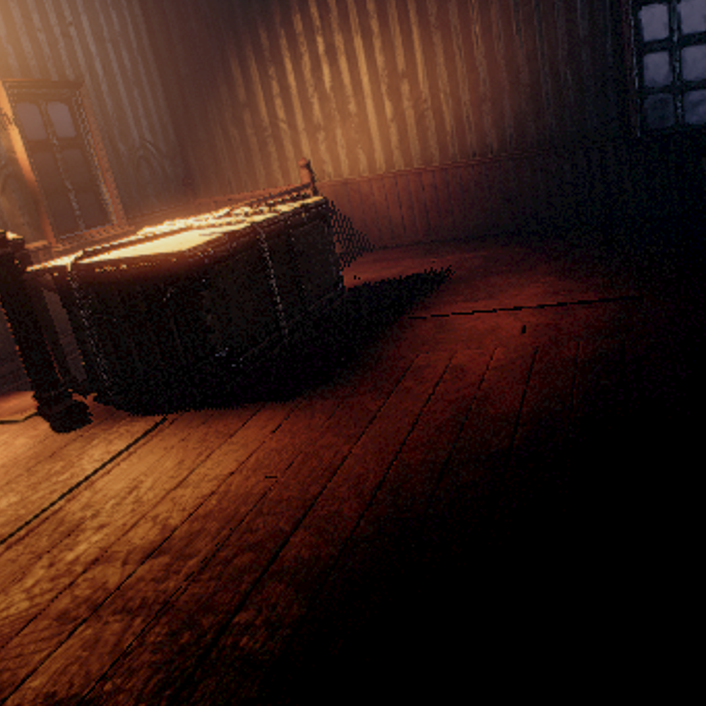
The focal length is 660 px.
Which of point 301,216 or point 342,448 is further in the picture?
point 301,216

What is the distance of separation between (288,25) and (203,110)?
1.51 metres

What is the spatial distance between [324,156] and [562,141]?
2.81m

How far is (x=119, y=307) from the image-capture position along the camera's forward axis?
13.9ft

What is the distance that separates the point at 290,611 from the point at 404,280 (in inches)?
169

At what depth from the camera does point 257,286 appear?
4604mm

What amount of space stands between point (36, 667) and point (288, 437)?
1.44m

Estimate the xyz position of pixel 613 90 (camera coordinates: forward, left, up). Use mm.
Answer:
(6542, -2747, 2767)

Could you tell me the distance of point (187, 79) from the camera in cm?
821

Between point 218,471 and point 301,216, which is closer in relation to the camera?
point 218,471

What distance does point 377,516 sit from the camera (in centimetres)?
250

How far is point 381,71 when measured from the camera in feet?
24.1

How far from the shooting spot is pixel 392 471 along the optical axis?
9.18ft

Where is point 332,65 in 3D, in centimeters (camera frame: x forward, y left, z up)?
(752, 21, 328)

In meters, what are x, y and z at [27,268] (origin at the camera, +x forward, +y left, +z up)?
(4.77, 2.13, 0.58)

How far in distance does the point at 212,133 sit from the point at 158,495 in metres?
6.29

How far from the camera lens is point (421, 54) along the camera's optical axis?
7123mm

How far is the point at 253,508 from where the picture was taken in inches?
109

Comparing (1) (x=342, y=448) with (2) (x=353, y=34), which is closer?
(1) (x=342, y=448)

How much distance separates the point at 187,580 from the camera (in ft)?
7.91

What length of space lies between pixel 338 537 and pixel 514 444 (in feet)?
2.79

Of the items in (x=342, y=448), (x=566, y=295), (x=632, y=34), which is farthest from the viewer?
(x=632, y=34)

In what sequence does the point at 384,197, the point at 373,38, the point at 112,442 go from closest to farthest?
the point at 112,442 < the point at 373,38 < the point at 384,197
